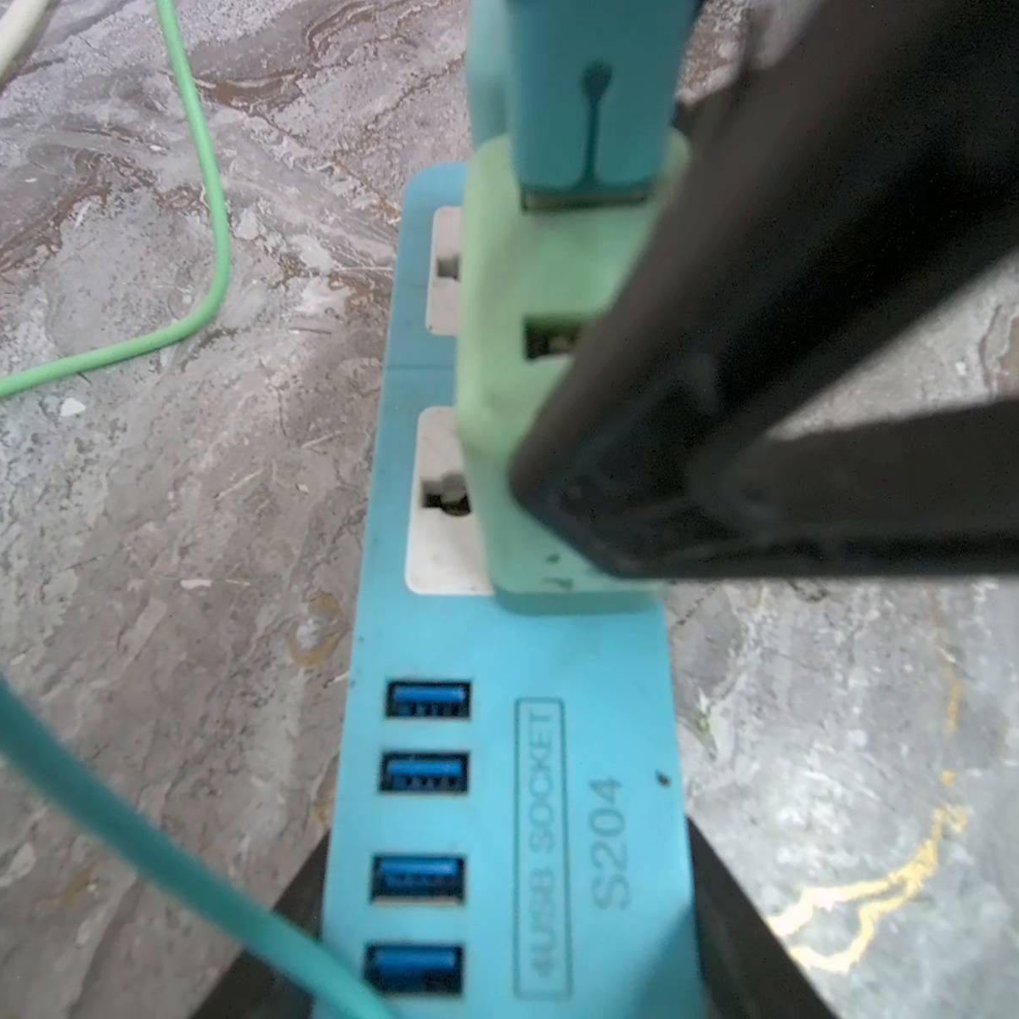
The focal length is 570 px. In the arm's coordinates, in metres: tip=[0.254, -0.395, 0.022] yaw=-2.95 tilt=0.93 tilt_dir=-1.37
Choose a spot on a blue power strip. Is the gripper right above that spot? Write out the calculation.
Blue power strip: pixel (507, 886)
Spot straight below the gripper: (507, 844)
Offset right in the image ≈ 0.000 m
Offset up in the image ≈ -0.003 m
Image right, in the arm's axes = (cos(yaw), sin(yaw)) = (cos(-2.95), sin(-2.95)) = (-0.982, -0.190)
Image up, in the arm's axes = (-sin(yaw), cos(yaw)) = (0.190, -0.982)
Move = offset right × image right + offset up × image up = 0.000 × (-0.982, -0.190) + (-0.003) × (0.190, -0.982) = (-0.001, 0.003) m
Target = tip + move = (0.254, -0.395) + (-0.001, 0.003) = (0.253, -0.392) m
Length of the move = √((-0.001)² + 0.003²) = 0.003 m
Lined up (within 0.02 m)? 0.003 < 0.02, so yes
